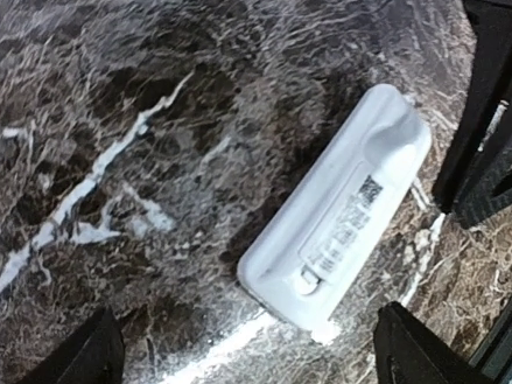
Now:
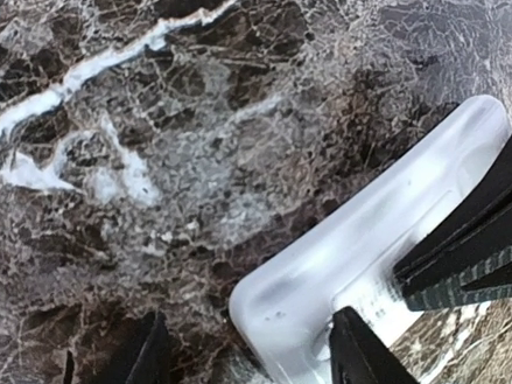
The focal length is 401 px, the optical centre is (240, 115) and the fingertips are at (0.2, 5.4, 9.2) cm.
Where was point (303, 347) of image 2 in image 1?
[292, 289]
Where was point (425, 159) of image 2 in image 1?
[340, 146]
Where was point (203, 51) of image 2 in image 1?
[172, 125]
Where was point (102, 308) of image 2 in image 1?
[159, 303]
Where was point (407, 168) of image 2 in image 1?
[329, 156]
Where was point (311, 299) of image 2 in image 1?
[288, 256]
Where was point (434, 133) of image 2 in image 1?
[344, 125]
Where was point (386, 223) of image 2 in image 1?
[321, 196]
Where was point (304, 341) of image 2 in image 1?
[292, 285]
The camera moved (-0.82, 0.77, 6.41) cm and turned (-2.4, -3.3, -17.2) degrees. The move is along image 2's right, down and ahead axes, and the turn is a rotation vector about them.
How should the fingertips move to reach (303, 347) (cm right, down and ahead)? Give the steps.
Same point in image 1: (292, 289)
Lens distortion: too large to triangulate
Estimated depth ≈ 9.3 cm
Right of the camera ≈ 1.7 cm
Down from the camera ≈ 6.1 cm
Offset = (right, down, depth) - fingertips = (1.7, 6.1, 9.3) - (0.2, 5.4, 9.2) = (1.5, 0.7, 0.1) cm
If I closed now, would that point be between the fingertips? yes
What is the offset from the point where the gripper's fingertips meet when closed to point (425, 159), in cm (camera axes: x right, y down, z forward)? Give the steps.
Same point in image 1: (340, 146)
Lens distortion: too large to triangulate
Estimated depth ≈ 12.2 cm
Right of the camera ≈ 6.1 cm
Down from the camera ≈ 1.4 cm
Offset = (right, down, depth) - fingertips = (6.1, 1.4, 12.2) - (0.2, 5.4, 9.2) = (5.9, -4.0, 3.0) cm
If I closed now, would that point be between the fingertips? no
